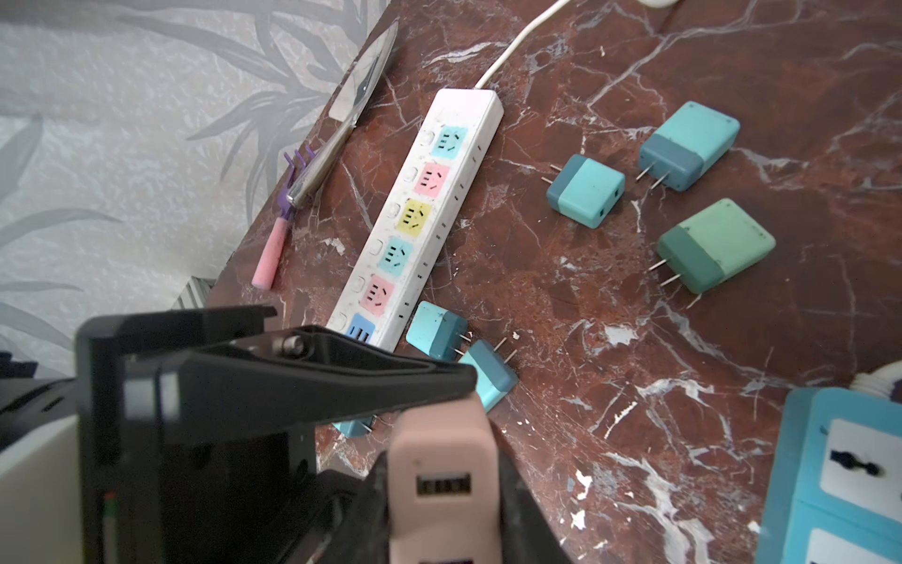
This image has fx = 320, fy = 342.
width (the blue socket block at 584,194):
4.9cm
the blue socket block at 584,194 camera depth:
25.3cm
